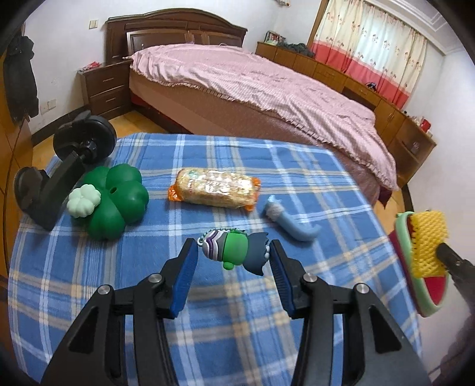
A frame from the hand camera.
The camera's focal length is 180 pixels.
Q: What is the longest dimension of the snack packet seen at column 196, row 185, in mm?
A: 96
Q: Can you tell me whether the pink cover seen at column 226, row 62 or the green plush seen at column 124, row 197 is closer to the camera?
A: green plush
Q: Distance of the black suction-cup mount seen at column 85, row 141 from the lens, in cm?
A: 16.4
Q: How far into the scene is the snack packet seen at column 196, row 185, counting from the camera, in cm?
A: 19.1
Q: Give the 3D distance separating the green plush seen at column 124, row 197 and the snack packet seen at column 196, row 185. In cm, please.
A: 7.8
